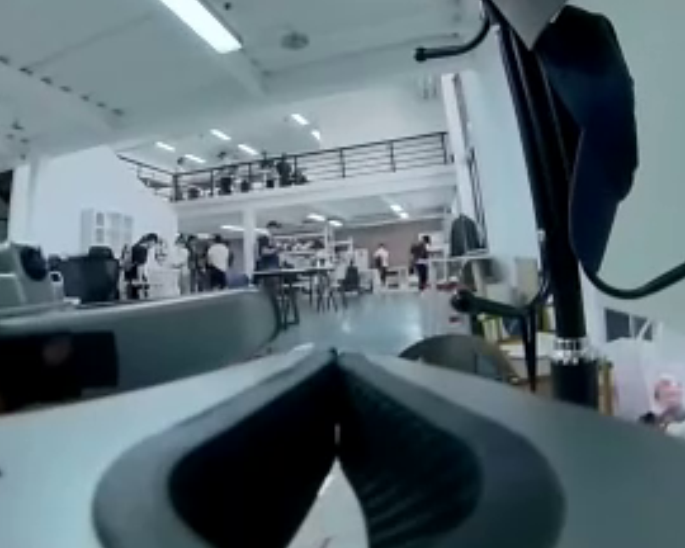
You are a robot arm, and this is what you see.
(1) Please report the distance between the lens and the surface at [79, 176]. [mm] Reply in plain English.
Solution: The surface at [79, 176] has a depth from the camera of 4318 mm.
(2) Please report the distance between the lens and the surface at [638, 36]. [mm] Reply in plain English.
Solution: The surface at [638, 36] has a depth from the camera of 874 mm.
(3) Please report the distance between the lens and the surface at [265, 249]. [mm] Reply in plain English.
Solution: The surface at [265, 249] has a depth from the camera of 4365 mm.
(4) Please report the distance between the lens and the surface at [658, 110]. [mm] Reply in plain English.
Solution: The surface at [658, 110] has a depth from the camera of 908 mm.
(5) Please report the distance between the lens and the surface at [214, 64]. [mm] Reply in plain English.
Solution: The surface at [214, 64] has a depth from the camera of 2972 mm.
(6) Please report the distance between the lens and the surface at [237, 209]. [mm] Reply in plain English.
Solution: The surface at [237, 209] has a depth from the camera of 4354 mm.
